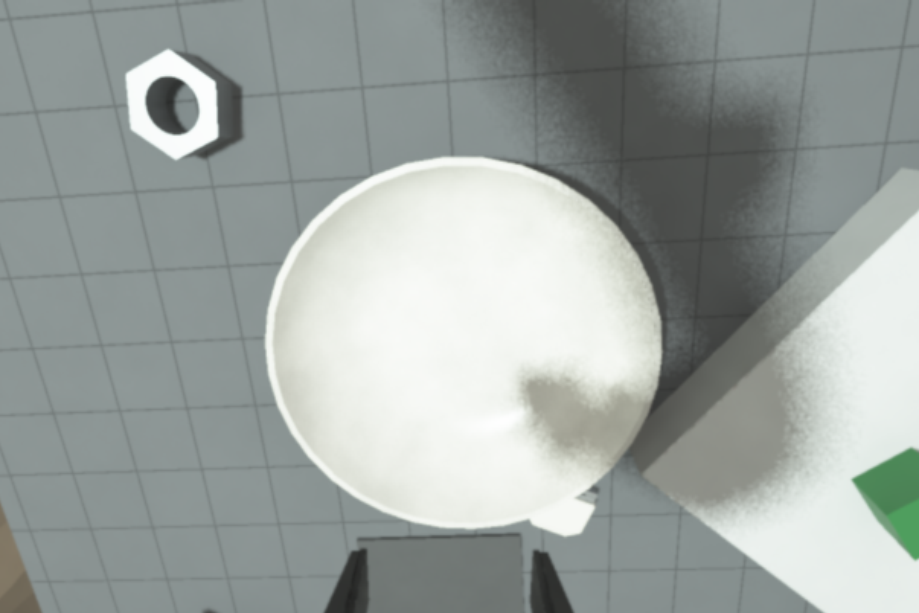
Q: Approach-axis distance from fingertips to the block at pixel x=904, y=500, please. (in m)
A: 0.108 m.
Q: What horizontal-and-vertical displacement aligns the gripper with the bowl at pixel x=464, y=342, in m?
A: 0.007 m to the right / 0.004 m up.
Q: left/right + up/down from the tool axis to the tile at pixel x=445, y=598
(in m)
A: 0.003 m to the left / 0.163 m down.
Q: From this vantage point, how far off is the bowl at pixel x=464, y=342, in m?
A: 0.332 m.
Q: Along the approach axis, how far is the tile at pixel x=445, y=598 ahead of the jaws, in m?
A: 0.183 m.
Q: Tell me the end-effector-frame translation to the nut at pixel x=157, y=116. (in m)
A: 0.132 m to the left / 0.112 m up / 0.174 m forward.
